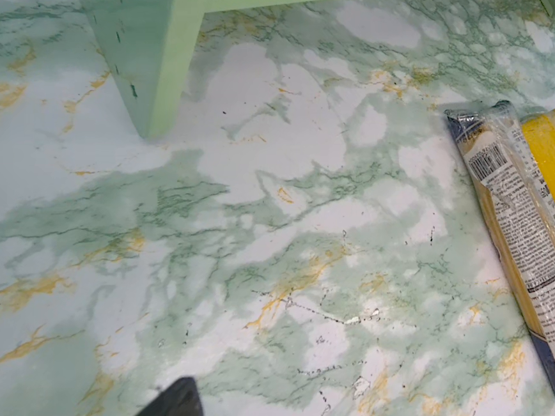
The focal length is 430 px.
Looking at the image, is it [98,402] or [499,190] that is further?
[499,190]

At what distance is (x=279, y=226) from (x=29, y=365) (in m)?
0.127

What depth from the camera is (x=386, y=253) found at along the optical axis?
0.993 ft

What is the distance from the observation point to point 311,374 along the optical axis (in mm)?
266

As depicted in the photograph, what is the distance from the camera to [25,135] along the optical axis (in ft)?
0.835

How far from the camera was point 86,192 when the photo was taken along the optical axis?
0.256m

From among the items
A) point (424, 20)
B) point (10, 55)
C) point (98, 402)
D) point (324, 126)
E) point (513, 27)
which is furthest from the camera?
point (513, 27)

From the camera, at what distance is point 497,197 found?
0.324m

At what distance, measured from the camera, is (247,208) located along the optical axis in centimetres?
27.9

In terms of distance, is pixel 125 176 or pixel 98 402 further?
pixel 125 176

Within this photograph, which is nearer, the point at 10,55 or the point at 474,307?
the point at 10,55

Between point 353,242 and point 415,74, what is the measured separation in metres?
0.163

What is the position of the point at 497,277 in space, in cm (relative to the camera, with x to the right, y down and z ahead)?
(18.2, 5.6, 33.2)

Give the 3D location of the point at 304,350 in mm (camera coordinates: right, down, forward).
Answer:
(19, 77, 268)

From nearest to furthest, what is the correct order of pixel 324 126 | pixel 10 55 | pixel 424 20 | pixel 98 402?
pixel 98 402, pixel 10 55, pixel 324 126, pixel 424 20

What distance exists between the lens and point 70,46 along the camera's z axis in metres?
0.272

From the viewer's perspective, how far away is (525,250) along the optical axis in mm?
315

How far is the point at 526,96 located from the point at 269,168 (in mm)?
312

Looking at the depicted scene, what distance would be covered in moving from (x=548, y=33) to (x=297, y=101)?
38.1cm

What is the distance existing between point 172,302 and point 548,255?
0.275m

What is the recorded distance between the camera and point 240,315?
0.263 metres

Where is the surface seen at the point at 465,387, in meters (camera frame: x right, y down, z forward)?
(0.134, 0.121, 0.296)

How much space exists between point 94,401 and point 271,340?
0.270 ft
